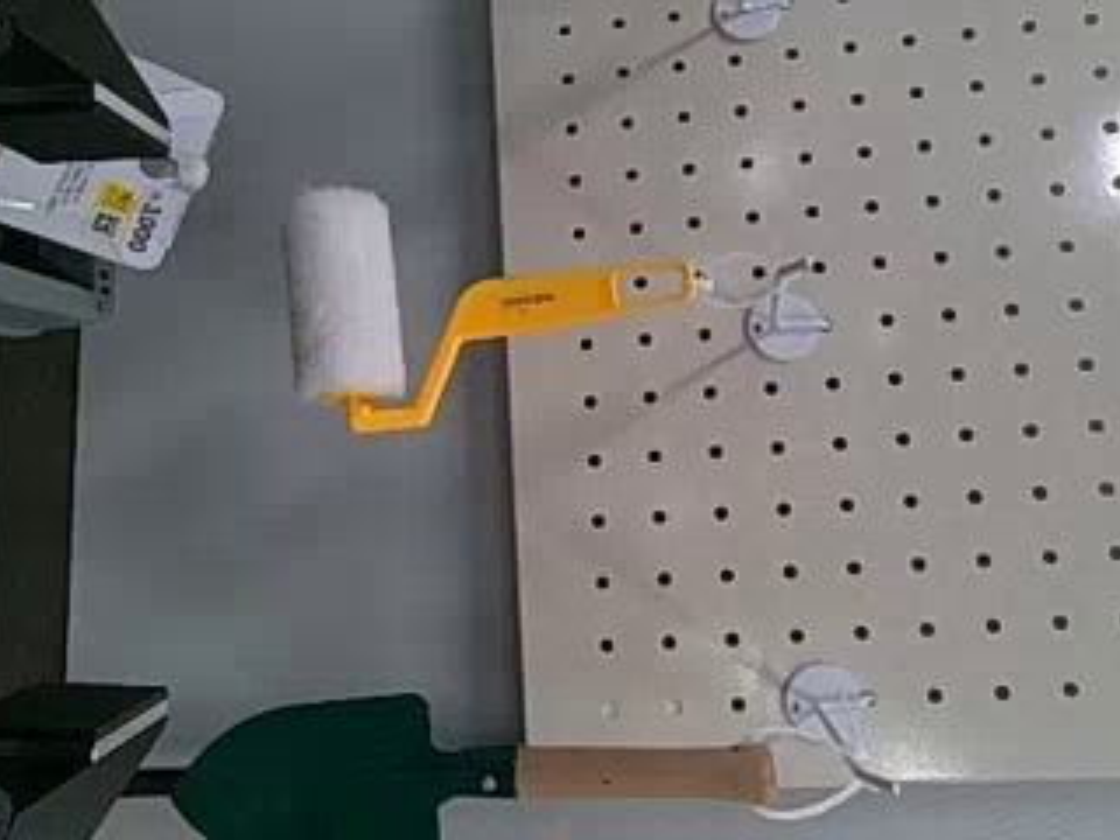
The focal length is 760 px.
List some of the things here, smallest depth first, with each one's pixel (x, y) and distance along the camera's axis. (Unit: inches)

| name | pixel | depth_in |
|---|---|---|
| yellow paint roller | [348, 348] | 10.9 |
| white hook | [789, 327] | 14.3 |

